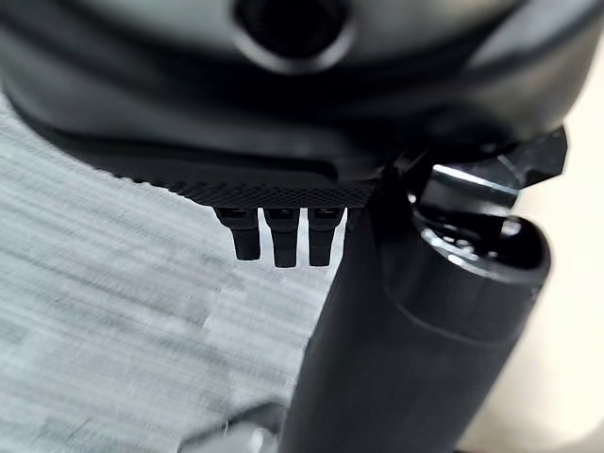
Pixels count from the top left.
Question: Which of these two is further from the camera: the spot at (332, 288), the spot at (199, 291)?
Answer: The spot at (199, 291).

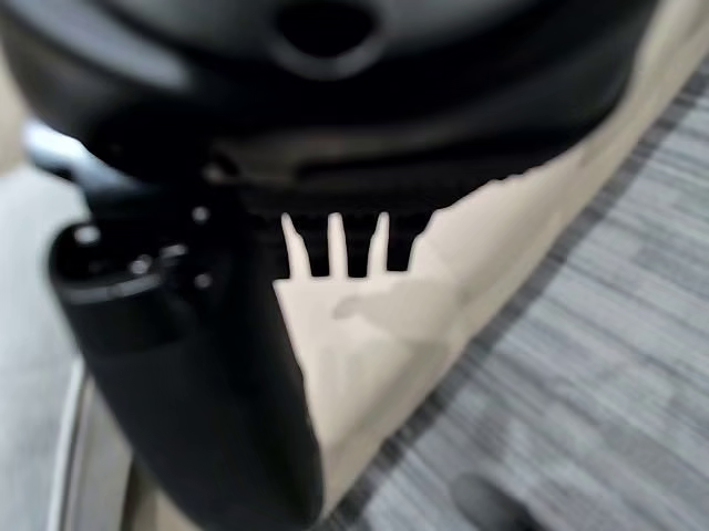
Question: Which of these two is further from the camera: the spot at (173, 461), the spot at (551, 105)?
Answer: The spot at (173, 461).

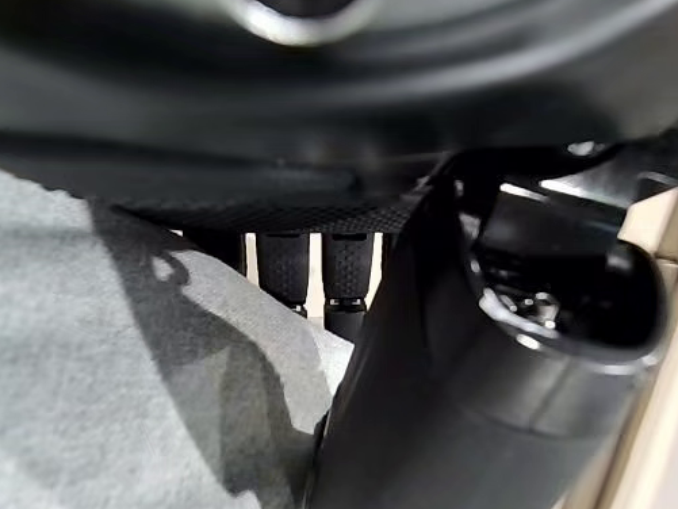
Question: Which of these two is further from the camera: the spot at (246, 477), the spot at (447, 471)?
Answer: The spot at (246, 477).

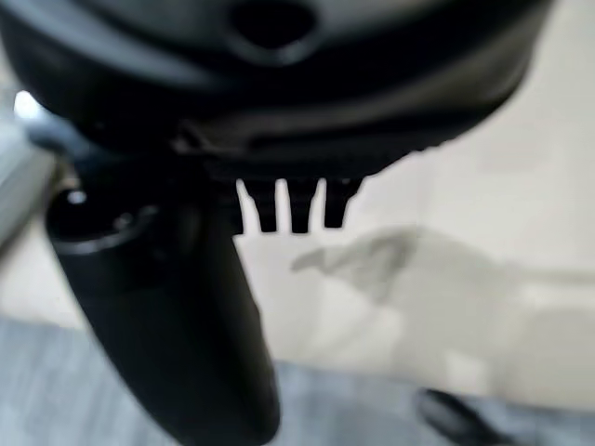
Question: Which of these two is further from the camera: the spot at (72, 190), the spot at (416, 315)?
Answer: The spot at (416, 315).

